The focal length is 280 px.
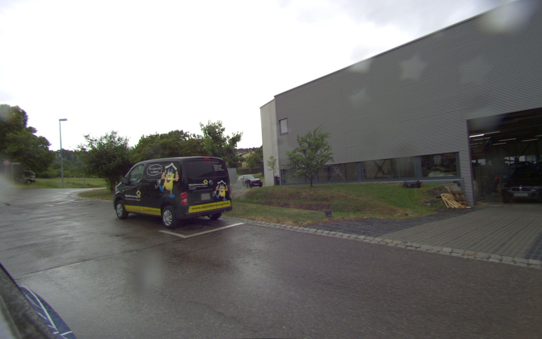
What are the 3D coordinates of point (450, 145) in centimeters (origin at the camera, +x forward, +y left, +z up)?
(1553, -1011, 123)

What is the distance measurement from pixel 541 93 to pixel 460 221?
29.7 feet

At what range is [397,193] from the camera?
14.2 m

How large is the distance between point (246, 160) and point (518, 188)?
14007 mm

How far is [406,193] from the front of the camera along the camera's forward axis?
14.2m

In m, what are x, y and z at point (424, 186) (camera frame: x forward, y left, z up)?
(14.89, -8.31, -0.93)

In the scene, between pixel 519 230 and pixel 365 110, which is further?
pixel 365 110

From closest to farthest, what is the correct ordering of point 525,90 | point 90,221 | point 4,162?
point 90,221 → point 525,90 → point 4,162

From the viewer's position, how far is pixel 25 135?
33.9m

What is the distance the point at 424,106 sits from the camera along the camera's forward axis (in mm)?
16424

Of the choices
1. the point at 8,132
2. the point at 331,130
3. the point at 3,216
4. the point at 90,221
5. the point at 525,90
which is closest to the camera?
the point at 90,221

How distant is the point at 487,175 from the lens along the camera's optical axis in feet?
71.3

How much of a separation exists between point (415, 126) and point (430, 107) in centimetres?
127

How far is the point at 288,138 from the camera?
24.9 m

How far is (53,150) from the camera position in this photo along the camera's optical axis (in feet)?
123

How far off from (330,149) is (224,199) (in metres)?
11.7

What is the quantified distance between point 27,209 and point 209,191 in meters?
9.72

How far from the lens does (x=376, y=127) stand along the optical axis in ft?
61.3

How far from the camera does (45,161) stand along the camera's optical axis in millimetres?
35918

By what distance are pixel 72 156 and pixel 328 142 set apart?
16464 mm

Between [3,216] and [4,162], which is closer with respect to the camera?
[3,216]

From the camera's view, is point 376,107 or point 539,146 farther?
point 539,146

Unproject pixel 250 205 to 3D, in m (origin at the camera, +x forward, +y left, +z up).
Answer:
(11.06, 0.64, -1.40)
